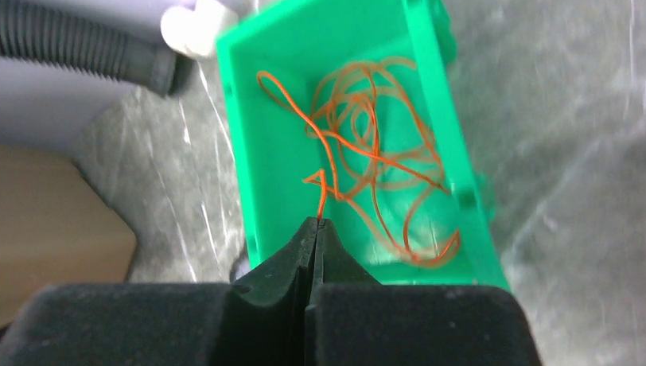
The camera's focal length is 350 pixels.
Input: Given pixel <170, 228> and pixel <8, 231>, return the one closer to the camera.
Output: pixel <8, 231>
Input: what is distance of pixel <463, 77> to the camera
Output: 20.8 centimetres
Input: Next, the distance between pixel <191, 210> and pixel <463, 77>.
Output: 26.2 centimetres
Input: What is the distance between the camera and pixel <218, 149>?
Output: 31.6 centimetres
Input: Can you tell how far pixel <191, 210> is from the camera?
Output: 33.3 centimetres
